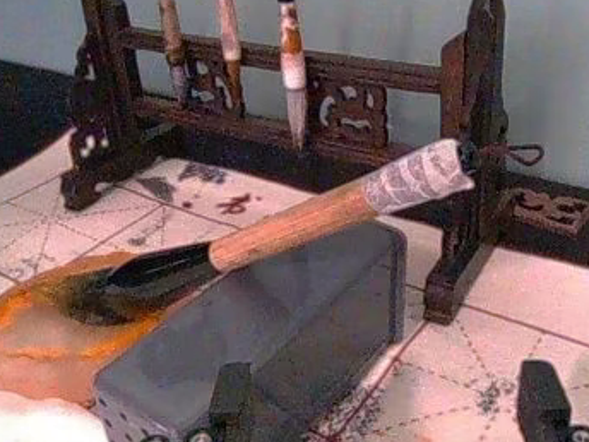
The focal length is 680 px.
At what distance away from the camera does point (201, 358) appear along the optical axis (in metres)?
0.229

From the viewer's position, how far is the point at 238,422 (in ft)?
0.499

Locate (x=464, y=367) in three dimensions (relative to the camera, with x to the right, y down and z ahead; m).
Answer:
(0.074, 0.063, 0.293)

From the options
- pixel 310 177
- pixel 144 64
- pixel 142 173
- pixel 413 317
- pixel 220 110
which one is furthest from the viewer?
pixel 144 64

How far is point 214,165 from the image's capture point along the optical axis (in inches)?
18.92

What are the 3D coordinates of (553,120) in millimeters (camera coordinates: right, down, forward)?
(163, -63, 407)

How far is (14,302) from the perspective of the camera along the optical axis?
316 mm

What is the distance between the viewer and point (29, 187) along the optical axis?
48.8 centimetres

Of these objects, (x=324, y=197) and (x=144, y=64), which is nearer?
(x=324, y=197)

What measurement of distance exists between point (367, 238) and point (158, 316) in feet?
0.305

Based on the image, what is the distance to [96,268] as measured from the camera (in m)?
0.356

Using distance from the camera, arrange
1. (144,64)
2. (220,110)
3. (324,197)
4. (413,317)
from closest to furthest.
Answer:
(324,197) < (413,317) < (220,110) < (144,64)

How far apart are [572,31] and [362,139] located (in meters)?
0.143

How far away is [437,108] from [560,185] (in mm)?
97

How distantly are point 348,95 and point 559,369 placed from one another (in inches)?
6.72

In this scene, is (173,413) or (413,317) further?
(413,317)

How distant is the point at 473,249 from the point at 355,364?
8.9 centimetres

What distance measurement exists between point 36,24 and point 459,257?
0.559 meters

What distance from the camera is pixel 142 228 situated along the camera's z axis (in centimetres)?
42.4

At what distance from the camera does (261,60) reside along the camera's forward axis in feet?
1.185

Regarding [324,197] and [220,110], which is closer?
[324,197]

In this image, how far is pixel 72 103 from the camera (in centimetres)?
42.7

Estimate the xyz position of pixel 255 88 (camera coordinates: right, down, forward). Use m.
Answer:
(-0.030, -0.108, 0.546)
